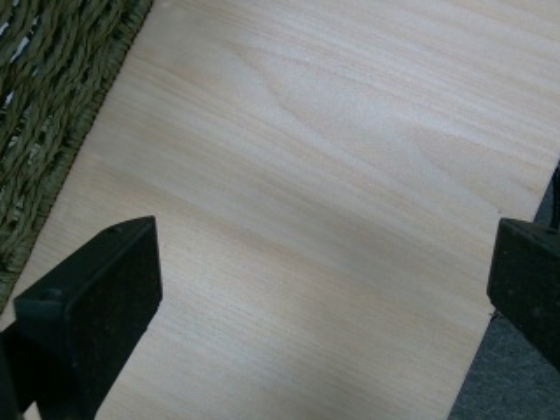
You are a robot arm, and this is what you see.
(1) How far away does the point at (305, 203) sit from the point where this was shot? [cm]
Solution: Close to 15.9 centimeters.
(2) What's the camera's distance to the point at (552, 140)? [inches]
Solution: Around 5.9 inches.
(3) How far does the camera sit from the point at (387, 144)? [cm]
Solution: It's about 15.6 centimeters away.
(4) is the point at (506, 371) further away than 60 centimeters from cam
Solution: yep
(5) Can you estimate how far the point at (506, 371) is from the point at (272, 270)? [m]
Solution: Best guess: 0.806 meters.
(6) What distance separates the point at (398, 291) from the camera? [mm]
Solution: Approximately 153 millimeters.
